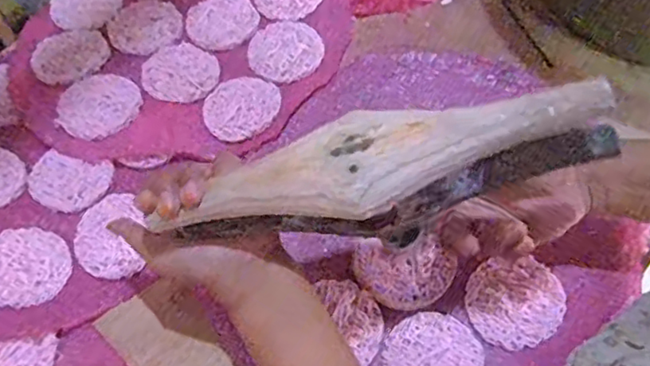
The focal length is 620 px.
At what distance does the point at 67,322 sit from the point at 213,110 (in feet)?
0.767

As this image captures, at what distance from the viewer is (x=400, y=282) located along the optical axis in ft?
1.652

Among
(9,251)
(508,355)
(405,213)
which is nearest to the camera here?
(405,213)

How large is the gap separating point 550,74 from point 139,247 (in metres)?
0.422

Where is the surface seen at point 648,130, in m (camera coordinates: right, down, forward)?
(0.299, -0.048, 0.569)

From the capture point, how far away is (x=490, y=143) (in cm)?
34.8

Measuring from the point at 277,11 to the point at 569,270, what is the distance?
1.285 ft

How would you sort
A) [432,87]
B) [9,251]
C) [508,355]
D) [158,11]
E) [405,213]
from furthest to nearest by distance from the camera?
[158,11] > [432,87] > [9,251] > [508,355] > [405,213]

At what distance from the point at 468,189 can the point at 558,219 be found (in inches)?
4.08

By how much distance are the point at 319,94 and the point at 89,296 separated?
0.924 feet

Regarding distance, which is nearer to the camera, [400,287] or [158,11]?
[400,287]

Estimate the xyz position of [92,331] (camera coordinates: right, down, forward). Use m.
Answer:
(-0.189, 0.121, 0.502)

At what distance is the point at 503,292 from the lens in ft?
1.612

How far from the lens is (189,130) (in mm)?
595

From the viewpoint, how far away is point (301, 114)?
60.0 centimetres

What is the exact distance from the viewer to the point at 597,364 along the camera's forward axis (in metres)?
0.398

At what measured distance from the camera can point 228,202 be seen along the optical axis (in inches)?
15.32

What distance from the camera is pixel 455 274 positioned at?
505mm

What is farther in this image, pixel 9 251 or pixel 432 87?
pixel 432 87

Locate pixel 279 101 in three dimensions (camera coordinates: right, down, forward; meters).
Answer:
(-0.045, -0.081, 0.607)

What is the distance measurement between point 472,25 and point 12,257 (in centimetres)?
49.1

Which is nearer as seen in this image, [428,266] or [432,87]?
[428,266]

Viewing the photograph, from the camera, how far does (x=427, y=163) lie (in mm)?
354
